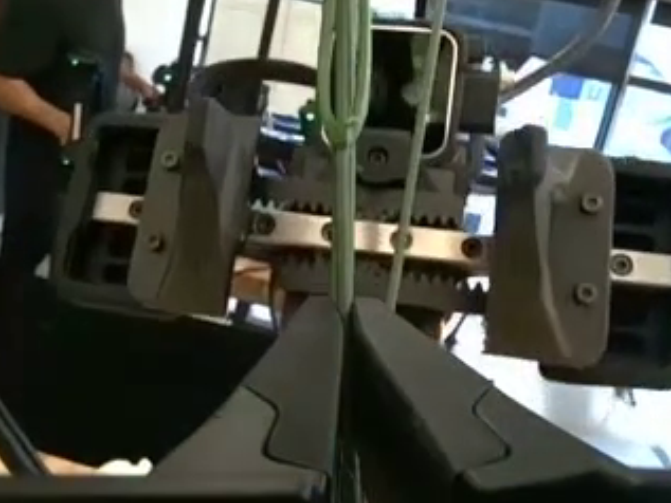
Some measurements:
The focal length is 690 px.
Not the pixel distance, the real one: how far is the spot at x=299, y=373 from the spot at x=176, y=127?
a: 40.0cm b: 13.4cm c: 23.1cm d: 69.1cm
b
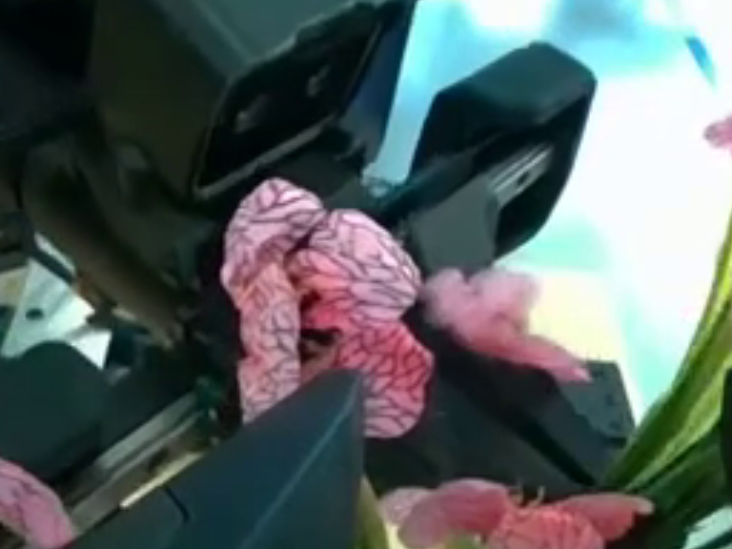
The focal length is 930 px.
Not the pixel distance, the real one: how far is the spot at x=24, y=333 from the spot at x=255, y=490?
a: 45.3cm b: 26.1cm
a
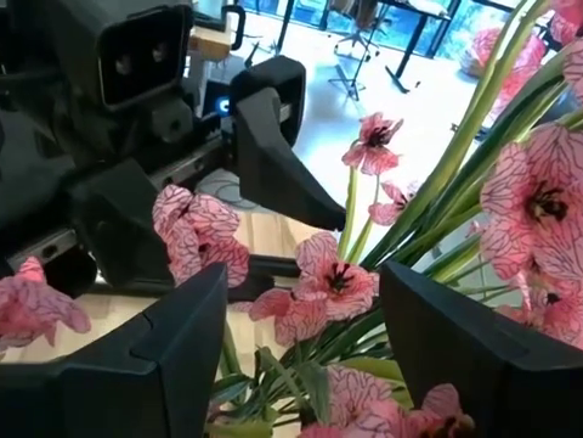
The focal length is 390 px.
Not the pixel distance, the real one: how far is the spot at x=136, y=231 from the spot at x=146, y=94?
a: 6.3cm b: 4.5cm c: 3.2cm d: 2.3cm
a
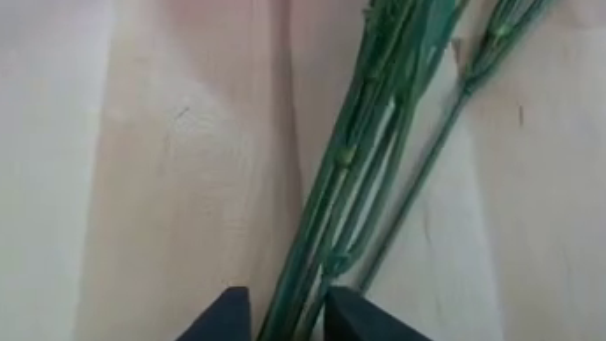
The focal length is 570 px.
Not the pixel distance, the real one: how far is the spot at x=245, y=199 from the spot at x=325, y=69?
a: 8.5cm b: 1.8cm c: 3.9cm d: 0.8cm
c
